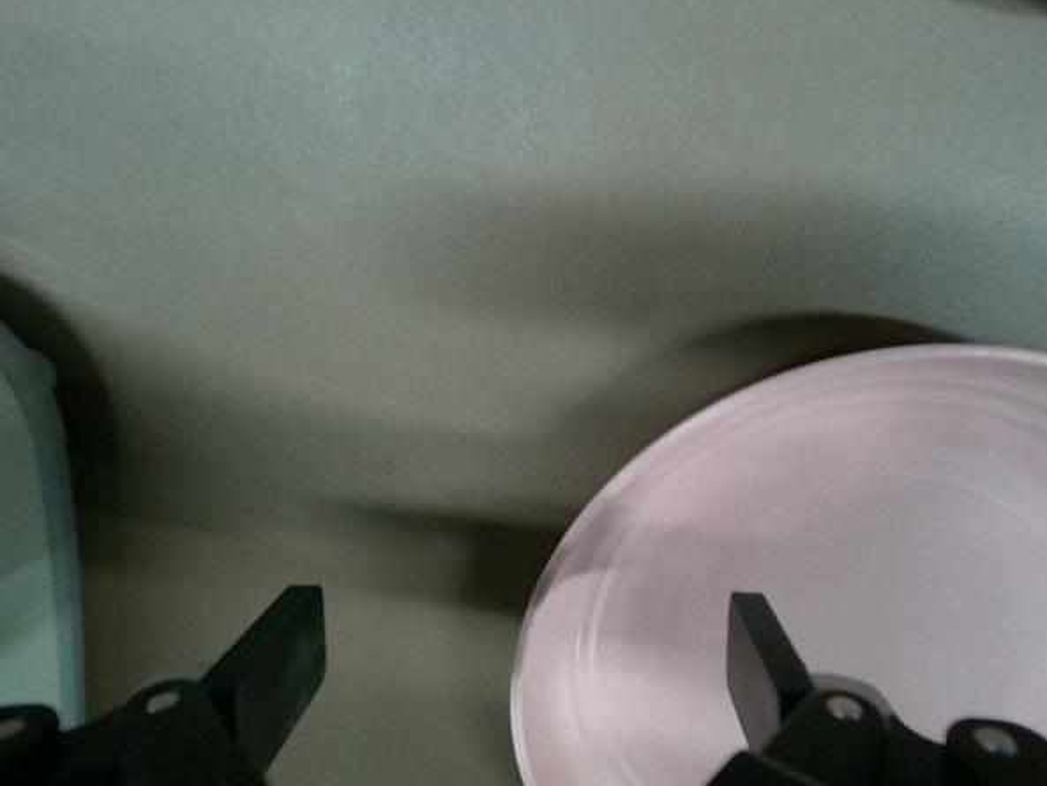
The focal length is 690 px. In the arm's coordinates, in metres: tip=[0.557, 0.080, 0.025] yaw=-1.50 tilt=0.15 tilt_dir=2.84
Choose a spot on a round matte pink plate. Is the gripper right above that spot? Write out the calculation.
Round matte pink plate: at (924, 502)
Spot straight below the gripper: (532, 603)
Error right in the image ≈ 0.103 m
Error up in the image ≈ 0.021 m
Image right, in the arm's axes = (cos(yaw), sin(yaw)) = (cos(-1.50), sin(-1.50)) = (0.071, -0.997)
Image up, in the arm's axes = (-sin(yaw), cos(yaw)) = (0.997, 0.071)
Move = error right * image right + error up * image up = 0.103 * (0.071, -0.997) + 0.021 * (0.997, 0.071) = (0.028, -0.101) m
Target = tip + move = (0.557, 0.080) + (0.028, -0.101) = (0.585, -0.021) m
Distance to move = sqrt(0.028^2 + (-0.101)^2) = 0.105 m
Lined up (within 0.02 m)? 0.105 >= 0.02, so no
